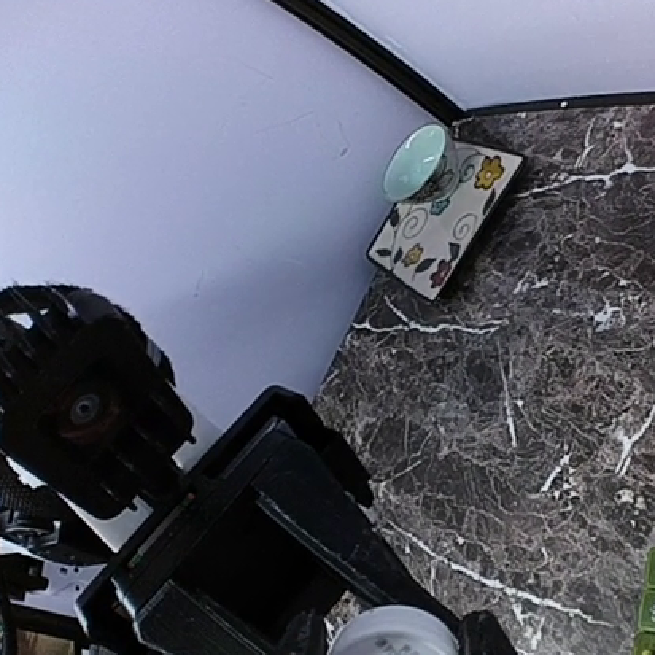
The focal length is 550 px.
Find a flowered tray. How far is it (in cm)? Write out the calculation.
Pixel: (425, 239)
Endpoints: (399, 277), (483, 148)
Span in pixels = √((483 - 399)² + (277 - 148)²) = 154 px
Real span ≈ 20.3 cm
Depth = focal length × real span / span in pixels = 550 × 20.3 / 154 = 72.5 cm
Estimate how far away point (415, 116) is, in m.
0.80
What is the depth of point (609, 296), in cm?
45.7
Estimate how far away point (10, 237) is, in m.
0.56
